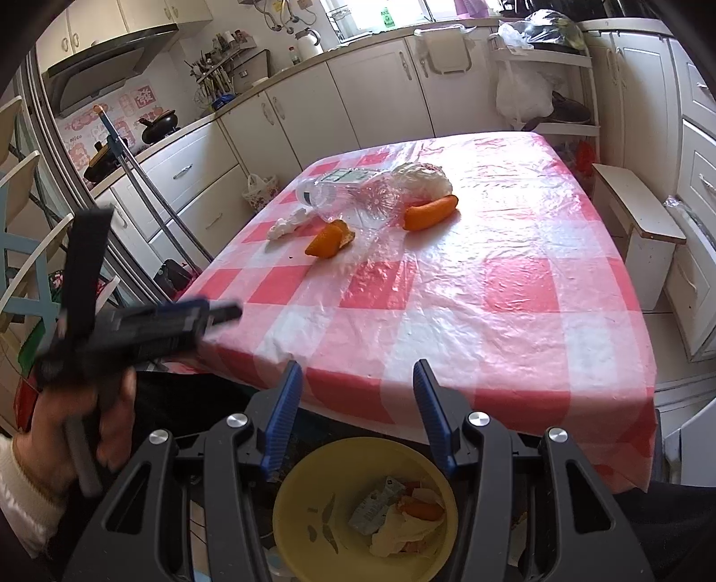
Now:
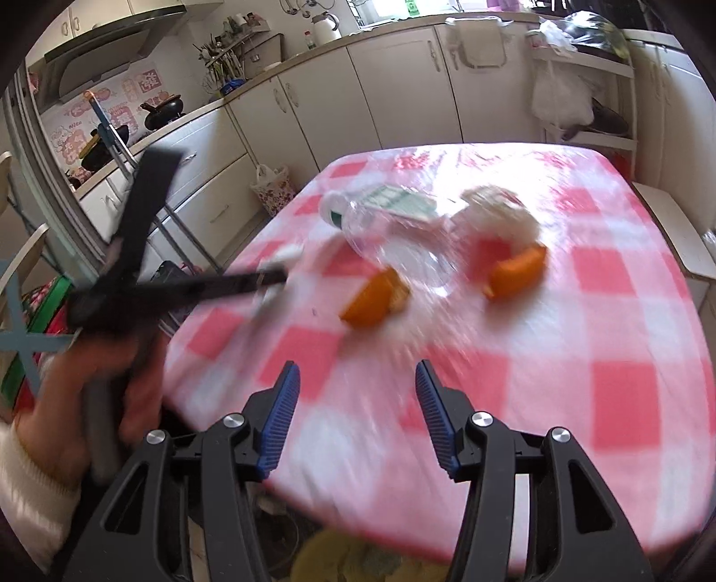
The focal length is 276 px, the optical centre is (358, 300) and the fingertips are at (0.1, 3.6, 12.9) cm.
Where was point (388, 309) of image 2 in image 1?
[340, 247]
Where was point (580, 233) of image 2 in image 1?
[495, 188]
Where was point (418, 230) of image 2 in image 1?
[356, 192]
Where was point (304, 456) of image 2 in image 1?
[275, 333]
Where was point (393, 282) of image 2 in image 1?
[342, 229]
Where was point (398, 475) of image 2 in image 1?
[336, 333]
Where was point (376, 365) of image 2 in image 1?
[328, 277]
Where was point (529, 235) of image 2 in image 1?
[442, 190]
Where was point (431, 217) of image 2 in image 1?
[362, 182]
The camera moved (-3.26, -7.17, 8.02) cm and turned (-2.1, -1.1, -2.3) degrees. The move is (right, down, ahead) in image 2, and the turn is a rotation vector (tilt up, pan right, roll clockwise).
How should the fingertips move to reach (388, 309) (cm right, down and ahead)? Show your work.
In image 1: (340, 247)
Lens distortion: small
With the camera's turn undone = (340, 247) rotated by (2.1, 1.1, 2.3) degrees = (348, 236)
Parallax in y = 236 − 309 = -73 px
Pixels from centre = 236 − 300 = -64 px
Depth = (focal length × move down − pixels from centre × move ahead) / parallax = (276 × (-7.17) − (-64) × 8.02) / (-73) = (-1978.92 − (-513.28)) / (-73) = -1465.64 / (-73) = 20.1 cm
Right of the camera = (x − centre x) × depth / focal length = (388 − 358) × 20.1 / 276 = 2.2 cm
Down from the camera = (y − centre y) × depth / focal length = (309 − 300) × 20.1 / 276 = 0.7 cm
Offset = (right, down, depth) − fingertips = (2.2, 0.7, 20.1) − (0.1, 3.6, 12.9) = (2.1, -2.9, 7.2) cm
Would closing now pinch that exact spot? no
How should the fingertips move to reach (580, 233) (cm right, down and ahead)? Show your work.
In image 1: (495, 188)
Lens distortion: too large to triangulate
Depth ≈ 18.2 cm
Right of the camera ≈ 20.0 cm
Down from the camera ≈ -6.0 cm
Offset = (right, down, depth) − fingertips = (20.0, -6.0, 18.2) − (0.1, 3.6, 12.9) = (19.9, -9.6, 5.3) cm
Would closing now pinch that exact spot? no
